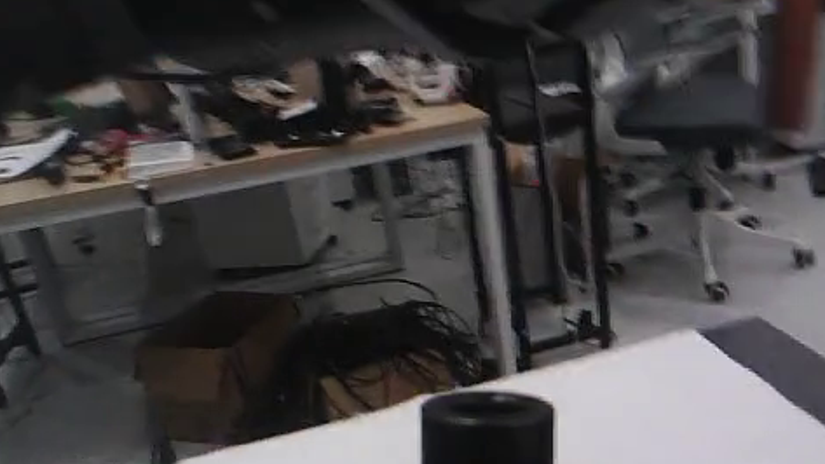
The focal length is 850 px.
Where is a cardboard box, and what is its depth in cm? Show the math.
Position in the image: (201, 365)
Endpoints: (163, 424), (247, 294)
Size in pixels = √((247 - 163)² + (424 - 294)²) = 155 px
Physical size ≈ 40.0 cm
Depth = focal length · physical size / size in pixels = 850 · 40.0 / 155 = 219.4 cm
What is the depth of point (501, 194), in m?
2.119
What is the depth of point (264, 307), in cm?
226.4
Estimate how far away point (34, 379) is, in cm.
252.4
